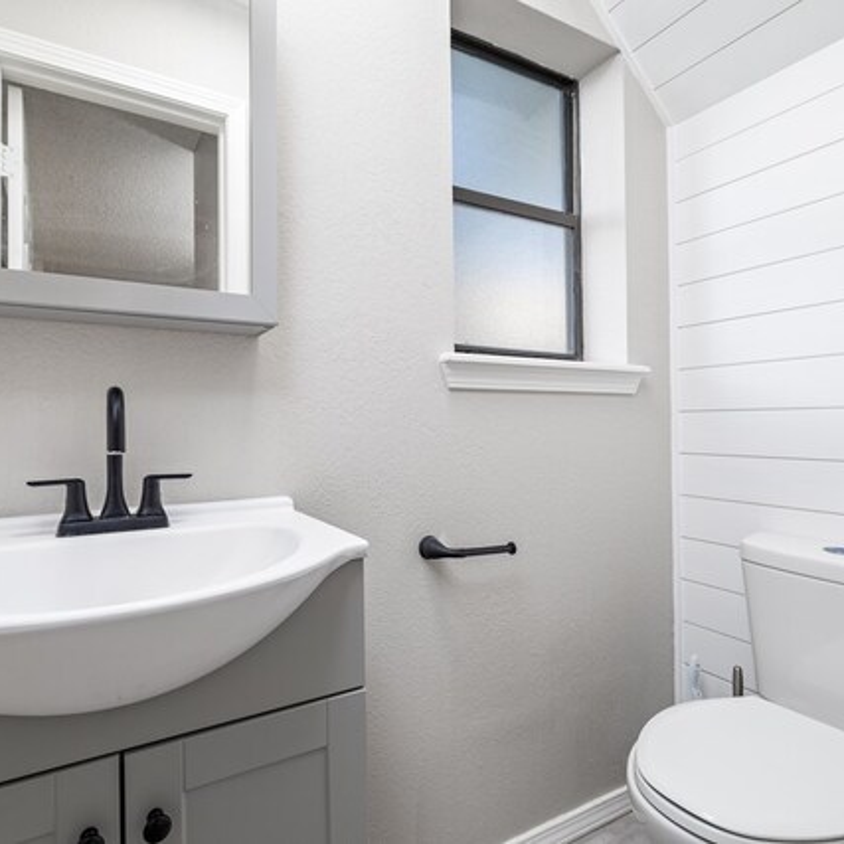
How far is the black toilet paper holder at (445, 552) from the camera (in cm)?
117.1
